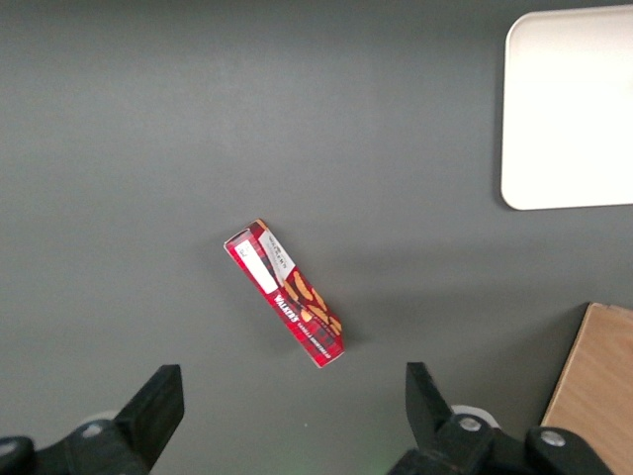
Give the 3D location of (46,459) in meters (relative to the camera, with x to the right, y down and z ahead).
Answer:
(-0.071, 0.057, 0.100)

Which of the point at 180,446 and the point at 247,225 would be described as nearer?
the point at 247,225

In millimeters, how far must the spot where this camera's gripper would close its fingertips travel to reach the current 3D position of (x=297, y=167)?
432

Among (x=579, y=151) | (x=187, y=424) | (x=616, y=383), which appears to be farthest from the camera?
(x=187, y=424)

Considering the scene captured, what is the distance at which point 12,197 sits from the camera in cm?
57.5

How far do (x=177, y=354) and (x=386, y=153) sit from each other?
46.0 cm

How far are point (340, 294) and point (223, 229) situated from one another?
208 mm

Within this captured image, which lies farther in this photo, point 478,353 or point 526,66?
point 478,353

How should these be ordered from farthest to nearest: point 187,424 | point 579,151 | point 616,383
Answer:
1. point 187,424
2. point 579,151
3. point 616,383

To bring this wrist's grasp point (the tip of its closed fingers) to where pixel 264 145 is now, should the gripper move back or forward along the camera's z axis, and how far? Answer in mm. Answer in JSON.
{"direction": "forward", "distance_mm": 393}

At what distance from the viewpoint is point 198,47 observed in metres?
0.530

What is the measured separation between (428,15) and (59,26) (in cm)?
50.7

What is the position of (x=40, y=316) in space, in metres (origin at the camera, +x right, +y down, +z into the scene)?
(-0.451, 0.119, 0.615)

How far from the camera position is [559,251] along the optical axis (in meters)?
0.587

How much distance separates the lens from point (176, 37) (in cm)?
52.8

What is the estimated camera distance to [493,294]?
1.975 feet

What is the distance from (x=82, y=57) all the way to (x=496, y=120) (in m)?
0.591

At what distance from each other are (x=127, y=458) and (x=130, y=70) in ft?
1.904

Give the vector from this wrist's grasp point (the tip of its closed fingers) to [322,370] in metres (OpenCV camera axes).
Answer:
(0.018, 0.158, 0.468)

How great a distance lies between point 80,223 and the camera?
0.582 metres

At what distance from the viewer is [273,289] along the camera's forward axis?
1.614ft

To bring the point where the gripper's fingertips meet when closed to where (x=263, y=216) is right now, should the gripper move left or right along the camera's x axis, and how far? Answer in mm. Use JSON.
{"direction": "left", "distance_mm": 72}

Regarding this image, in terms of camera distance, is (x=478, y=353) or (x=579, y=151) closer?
(x=579, y=151)

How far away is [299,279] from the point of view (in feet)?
1.891

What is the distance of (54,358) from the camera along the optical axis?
63.1cm

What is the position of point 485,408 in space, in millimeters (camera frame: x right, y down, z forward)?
(280, 280, 644)

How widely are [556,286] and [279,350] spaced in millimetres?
451
